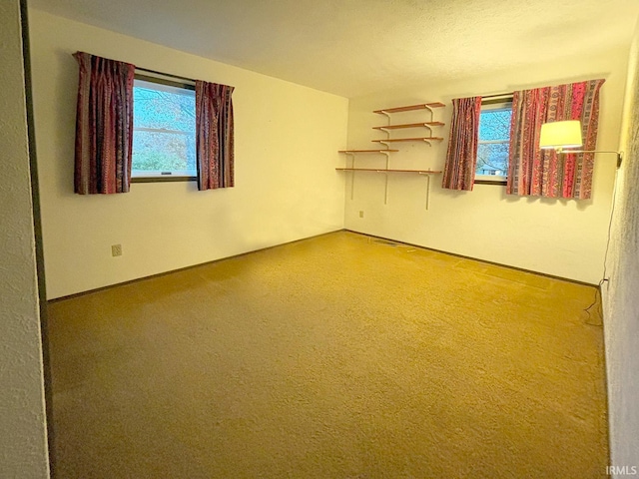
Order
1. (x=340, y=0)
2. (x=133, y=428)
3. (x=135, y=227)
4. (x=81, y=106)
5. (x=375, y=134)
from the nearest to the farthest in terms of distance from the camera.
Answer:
1. (x=133, y=428)
2. (x=340, y=0)
3. (x=81, y=106)
4. (x=135, y=227)
5. (x=375, y=134)

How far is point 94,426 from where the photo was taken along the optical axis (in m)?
1.56

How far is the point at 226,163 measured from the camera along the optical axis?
153 inches

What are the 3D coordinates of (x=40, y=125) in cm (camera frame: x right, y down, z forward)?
(-225, -92, 273)

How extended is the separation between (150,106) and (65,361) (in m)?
2.48

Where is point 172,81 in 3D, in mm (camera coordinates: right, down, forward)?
(-1504, -1616, 3459)

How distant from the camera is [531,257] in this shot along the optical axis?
392 cm

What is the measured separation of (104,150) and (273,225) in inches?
88.7

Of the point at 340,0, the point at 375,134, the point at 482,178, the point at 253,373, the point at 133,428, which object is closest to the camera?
the point at 133,428

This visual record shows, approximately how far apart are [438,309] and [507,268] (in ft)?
5.66

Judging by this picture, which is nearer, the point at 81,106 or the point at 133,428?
the point at 133,428

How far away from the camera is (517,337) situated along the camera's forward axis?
2447 mm

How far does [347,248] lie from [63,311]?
3260 mm

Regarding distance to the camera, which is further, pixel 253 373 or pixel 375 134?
pixel 375 134

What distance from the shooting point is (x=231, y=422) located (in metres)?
1.60

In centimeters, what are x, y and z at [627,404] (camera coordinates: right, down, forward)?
(102, 55, 113)

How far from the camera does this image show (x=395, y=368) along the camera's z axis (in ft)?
6.73

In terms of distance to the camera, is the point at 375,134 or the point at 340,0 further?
the point at 375,134

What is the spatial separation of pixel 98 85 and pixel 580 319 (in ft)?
14.5

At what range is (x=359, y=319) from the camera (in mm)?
2680

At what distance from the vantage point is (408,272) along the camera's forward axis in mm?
3836

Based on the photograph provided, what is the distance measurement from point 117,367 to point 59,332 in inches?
28.9

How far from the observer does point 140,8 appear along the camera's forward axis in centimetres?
254
